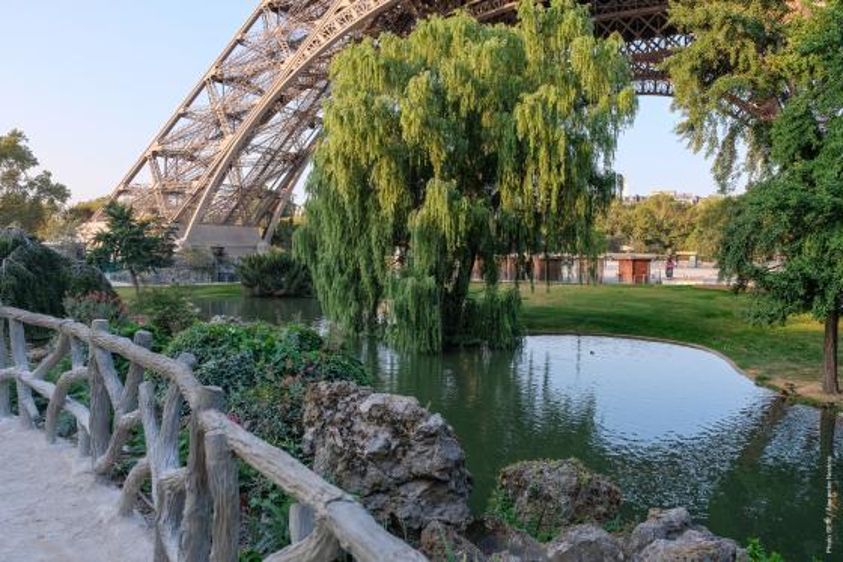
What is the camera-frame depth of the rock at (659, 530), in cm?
390.4
